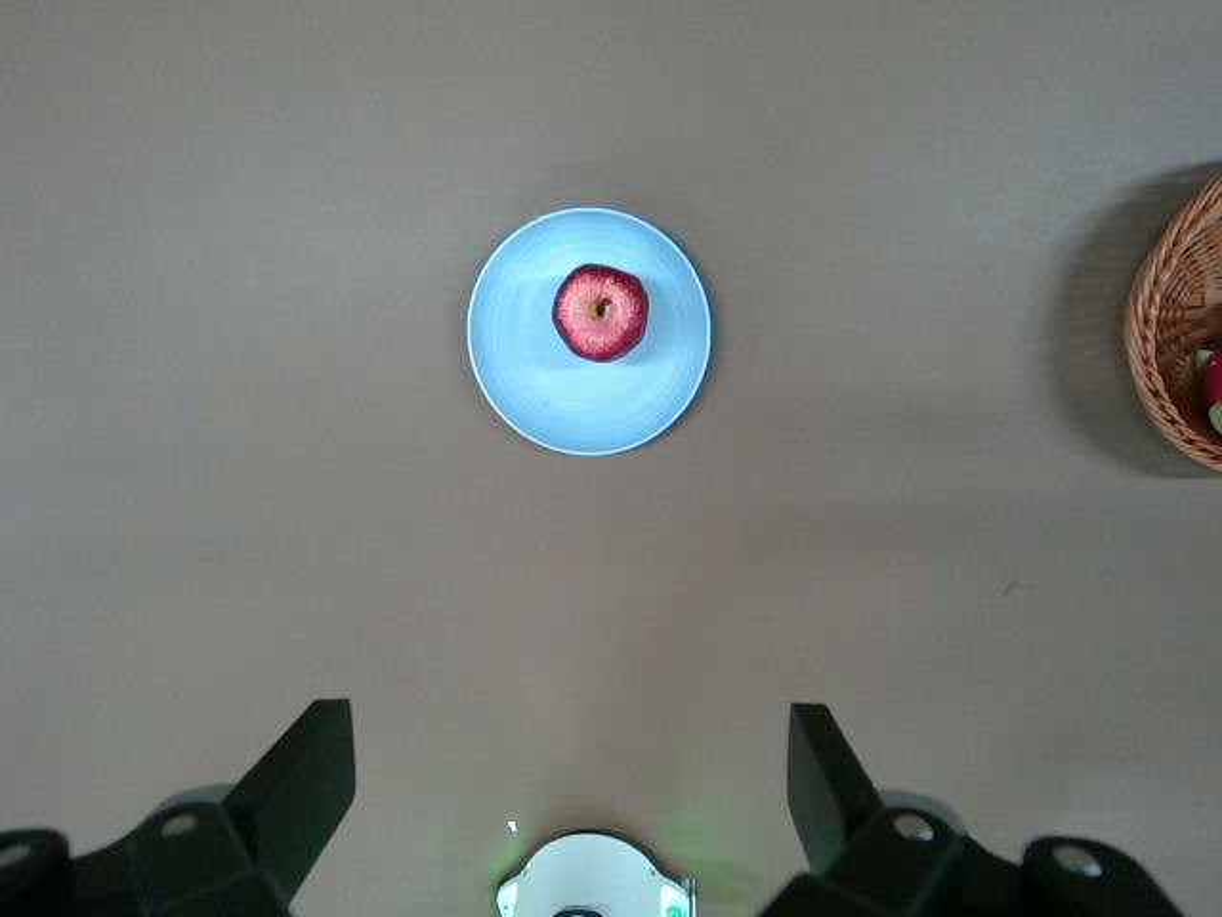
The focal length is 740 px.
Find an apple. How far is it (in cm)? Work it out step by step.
Location: (600, 310)
Edge pixels: (590, 360), (609, 268)
Apparent size = sqrt((609 - 590)^2 + (360 - 268)^2) = 94 px
True size: about 6.8 cm
Distance from the camera = focal length * true size / apparent size = 740 * 6.8 / 94 = 53.5 cm
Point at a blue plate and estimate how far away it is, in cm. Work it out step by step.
Location: (575, 405)
Edge pixels: (589, 209), (589, 455)
Apparent size = 455 - 209 = 246 px
True size: about 20.0 cm
Distance from the camera = focal length * true size / apparent size = 740 * 20.0 / 246 = 60.2 cm
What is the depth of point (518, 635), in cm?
68.4
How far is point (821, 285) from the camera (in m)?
0.605
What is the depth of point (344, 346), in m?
0.639
